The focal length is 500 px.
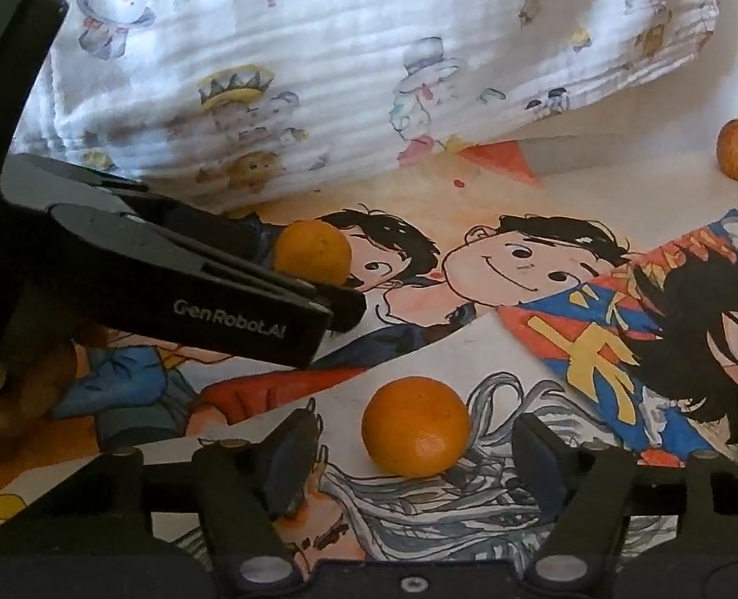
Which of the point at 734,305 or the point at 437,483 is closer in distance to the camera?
the point at 437,483

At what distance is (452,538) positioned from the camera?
13.3cm

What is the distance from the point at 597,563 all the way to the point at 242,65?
0.234 metres

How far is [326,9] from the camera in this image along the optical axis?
8.45 inches

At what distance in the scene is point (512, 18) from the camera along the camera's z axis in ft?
0.839

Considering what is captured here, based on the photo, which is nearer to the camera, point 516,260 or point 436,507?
point 436,507

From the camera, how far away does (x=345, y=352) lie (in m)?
0.206

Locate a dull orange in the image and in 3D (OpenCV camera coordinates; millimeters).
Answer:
(314, 252), at (-25, -21, 228)

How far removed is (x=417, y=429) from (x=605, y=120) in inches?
13.28

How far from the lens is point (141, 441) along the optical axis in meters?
0.163

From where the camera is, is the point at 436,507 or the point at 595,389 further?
the point at 595,389

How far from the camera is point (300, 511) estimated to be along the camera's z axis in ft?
0.470

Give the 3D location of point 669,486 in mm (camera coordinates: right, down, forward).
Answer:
(52, 33, 72)

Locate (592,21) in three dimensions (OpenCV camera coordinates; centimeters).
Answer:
(15.0, -19.3, 28.4)

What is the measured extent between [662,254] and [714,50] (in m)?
0.304

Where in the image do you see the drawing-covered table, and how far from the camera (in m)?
(570, 175), 0.357 m

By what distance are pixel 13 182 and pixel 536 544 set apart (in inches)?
7.22

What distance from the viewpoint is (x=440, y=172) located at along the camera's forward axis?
320 millimetres

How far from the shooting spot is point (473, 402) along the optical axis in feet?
0.572
